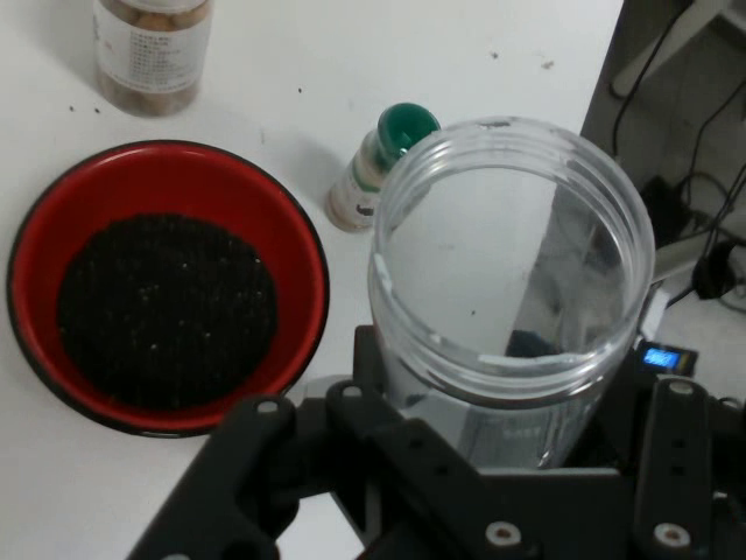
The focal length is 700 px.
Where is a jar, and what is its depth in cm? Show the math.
Position in the image: (152, 41)
Endpoints: (97, 57), (204, 57)
Size in the image = 204 - 97 = 107 px
Actual size ≈ 5.7 cm
Depth = focal length · actual size / size in the image = 700 · 5.7 / 107 = 37.3 cm
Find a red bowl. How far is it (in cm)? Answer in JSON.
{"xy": [190, 180], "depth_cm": 38.8}
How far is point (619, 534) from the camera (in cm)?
10.3
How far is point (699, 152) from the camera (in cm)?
129.8
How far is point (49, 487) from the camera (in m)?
0.360
